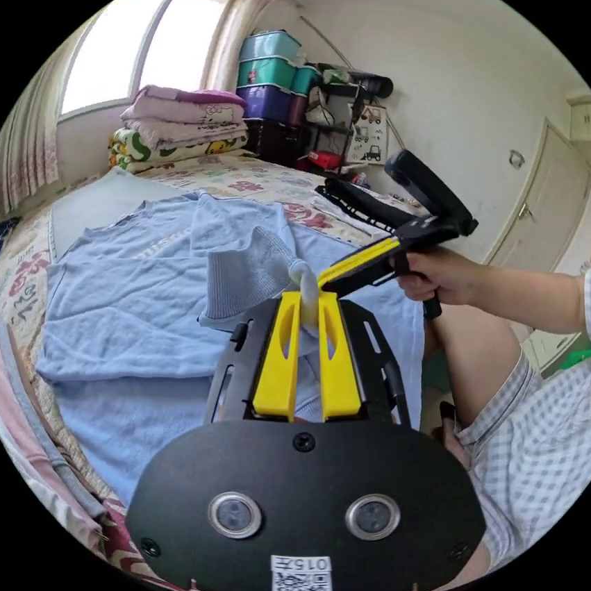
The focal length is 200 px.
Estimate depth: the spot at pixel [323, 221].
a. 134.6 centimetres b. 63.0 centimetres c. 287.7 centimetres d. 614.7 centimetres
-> b
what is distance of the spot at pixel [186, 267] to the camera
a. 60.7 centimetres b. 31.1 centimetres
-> b
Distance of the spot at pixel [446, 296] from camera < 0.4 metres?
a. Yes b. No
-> a
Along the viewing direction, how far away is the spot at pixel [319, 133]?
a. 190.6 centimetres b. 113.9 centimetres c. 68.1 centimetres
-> a
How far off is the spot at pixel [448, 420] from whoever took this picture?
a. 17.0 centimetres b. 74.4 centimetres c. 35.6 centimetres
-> c
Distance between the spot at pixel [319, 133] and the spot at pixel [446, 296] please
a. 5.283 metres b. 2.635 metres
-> b
